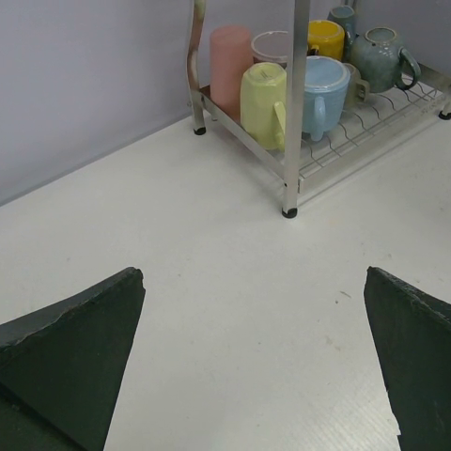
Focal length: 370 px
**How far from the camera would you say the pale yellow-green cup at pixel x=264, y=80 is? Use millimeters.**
513mm

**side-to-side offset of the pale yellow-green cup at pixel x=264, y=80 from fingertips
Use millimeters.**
8mm right

